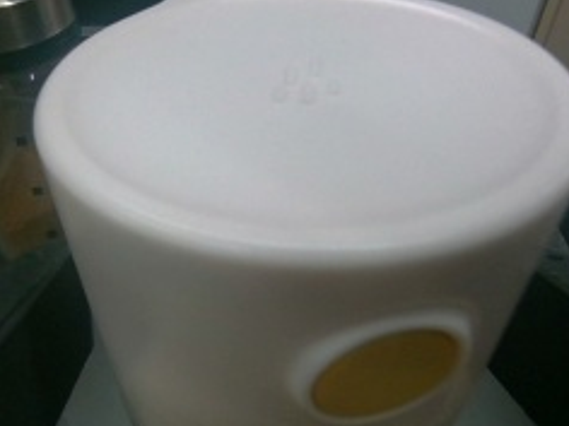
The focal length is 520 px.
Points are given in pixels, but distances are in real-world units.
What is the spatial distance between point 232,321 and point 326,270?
11 mm

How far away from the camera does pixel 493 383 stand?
0.583 ft

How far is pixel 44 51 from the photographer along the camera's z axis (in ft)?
0.544

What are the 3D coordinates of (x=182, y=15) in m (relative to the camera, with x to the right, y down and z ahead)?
(-0.013, -0.026, 0.068)

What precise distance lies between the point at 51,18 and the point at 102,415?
0.131 m

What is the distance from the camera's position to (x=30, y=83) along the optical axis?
16.7cm

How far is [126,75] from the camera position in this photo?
5.8 centimetres

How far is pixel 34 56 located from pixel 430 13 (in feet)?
0.455

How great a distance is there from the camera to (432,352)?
0.153ft

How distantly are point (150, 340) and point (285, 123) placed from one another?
0.027m

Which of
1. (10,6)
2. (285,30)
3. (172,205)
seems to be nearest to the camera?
(172,205)

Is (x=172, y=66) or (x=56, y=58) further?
(x=56, y=58)

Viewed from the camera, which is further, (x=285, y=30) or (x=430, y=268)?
(x=285, y=30)

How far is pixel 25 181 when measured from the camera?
0.602 feet

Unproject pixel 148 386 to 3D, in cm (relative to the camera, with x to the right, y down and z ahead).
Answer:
(-1.7, 2.1, 6.2)

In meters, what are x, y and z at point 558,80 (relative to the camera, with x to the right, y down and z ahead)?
(0.030, -0.014, 0.060)

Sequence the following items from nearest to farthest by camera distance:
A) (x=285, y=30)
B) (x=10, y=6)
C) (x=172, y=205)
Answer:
(x=172, y=205), (x=285, y=30), (x=10, y=6)

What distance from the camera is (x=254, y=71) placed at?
0.060 m

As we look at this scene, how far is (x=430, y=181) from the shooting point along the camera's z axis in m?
0.048

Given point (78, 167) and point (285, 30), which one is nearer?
point (78, 167)

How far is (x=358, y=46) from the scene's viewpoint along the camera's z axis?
0.212 feet
